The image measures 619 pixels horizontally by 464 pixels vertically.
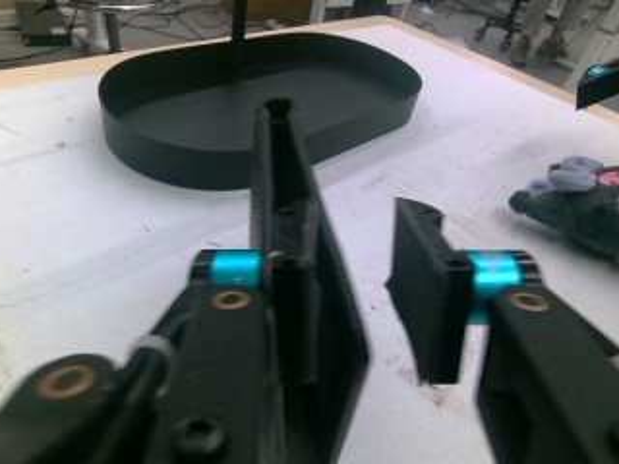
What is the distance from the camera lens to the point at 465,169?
1.135 ft

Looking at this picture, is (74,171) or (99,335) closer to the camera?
(99,335)

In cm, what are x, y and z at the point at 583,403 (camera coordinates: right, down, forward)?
(3.4, 2.1, 5.1)

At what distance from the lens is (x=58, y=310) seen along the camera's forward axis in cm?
19.2

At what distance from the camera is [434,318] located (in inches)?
3.36

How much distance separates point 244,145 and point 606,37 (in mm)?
2810

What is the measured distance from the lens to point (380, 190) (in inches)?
11.94

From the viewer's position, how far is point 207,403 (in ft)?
0.169

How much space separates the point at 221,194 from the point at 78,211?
0.268 feet

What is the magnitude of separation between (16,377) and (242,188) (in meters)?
0.157

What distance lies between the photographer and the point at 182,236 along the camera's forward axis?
237 millimetres

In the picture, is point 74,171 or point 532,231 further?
point 532,231

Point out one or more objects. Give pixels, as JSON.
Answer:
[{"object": "flat black case", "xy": [337, 319]}]

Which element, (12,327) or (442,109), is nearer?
(12,327)

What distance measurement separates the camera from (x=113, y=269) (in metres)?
0.213

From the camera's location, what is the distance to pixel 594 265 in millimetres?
279

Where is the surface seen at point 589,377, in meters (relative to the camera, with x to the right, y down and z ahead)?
(0.038, 0.020, 0.055)

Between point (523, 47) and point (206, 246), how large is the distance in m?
3.290
